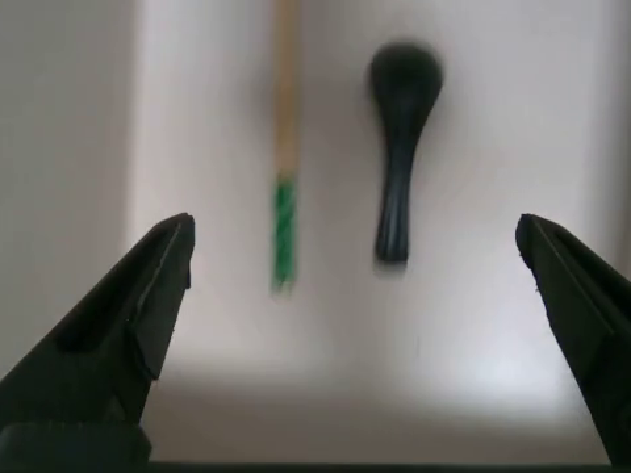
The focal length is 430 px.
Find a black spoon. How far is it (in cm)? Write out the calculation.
Position in the image: (405, 71)
Edge pixels: (406, 44), (406, 262)
Apparent size = 262 - 44 = 218 px
Real size: about 13.1 cm
Depth = focal length * real size / apparent size = 430 * 13.1 / 218 = 25.8 cm
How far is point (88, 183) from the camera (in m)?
0.248
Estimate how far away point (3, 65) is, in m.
0.184
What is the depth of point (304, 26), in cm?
26.9
